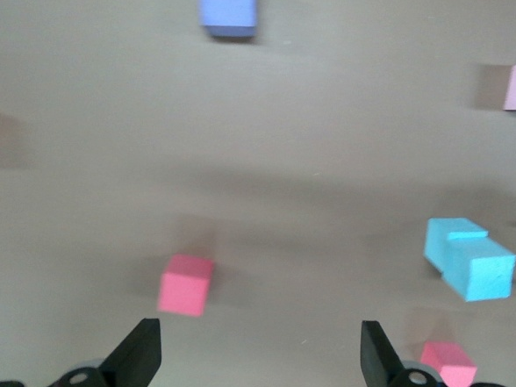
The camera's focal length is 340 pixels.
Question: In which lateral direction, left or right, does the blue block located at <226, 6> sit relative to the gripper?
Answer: Left

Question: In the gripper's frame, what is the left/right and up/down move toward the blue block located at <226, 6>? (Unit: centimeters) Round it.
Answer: 5 centimeters left, 25 centimeters up

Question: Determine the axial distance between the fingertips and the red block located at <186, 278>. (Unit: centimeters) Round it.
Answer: Approximately 29 centimeters

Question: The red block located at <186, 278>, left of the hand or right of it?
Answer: Left

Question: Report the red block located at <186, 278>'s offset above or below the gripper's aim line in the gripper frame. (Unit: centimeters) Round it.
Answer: 7 centimeters down

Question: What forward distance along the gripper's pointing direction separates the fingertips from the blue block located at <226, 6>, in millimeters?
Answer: Approximately 228 millimeters

